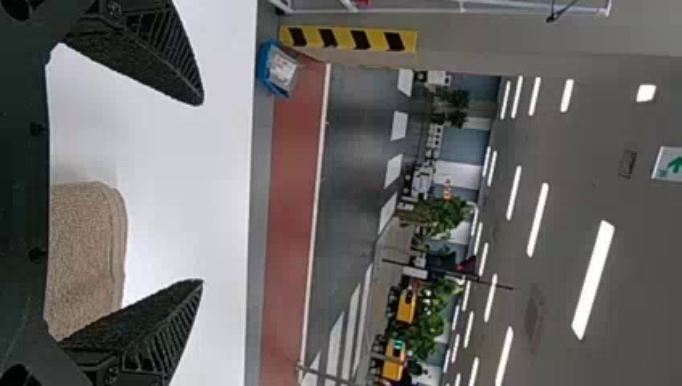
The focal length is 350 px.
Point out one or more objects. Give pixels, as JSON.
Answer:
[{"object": "towel", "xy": [87, 258]}]

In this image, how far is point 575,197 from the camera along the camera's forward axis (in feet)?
14.280

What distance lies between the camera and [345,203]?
4206 mm

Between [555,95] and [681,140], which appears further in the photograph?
[555,95]

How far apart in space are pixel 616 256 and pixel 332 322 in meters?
3.132

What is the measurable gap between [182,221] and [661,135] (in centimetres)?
369.8

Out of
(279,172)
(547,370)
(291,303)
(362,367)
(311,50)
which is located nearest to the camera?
(311,50)

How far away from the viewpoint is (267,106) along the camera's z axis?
7.274 feet

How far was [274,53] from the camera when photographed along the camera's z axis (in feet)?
6.117

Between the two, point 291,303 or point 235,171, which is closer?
point 235,171

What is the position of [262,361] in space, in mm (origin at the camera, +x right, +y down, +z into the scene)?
(-630, 1367, 2793)

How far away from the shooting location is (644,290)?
2670 millimetres

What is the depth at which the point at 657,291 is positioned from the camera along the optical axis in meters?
2.530

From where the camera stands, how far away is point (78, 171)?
0.244m

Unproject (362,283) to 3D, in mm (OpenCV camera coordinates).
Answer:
(368, 1580, 5964)

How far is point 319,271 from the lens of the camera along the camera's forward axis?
3688 mm

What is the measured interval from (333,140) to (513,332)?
482.0 cm

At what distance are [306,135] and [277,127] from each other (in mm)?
445
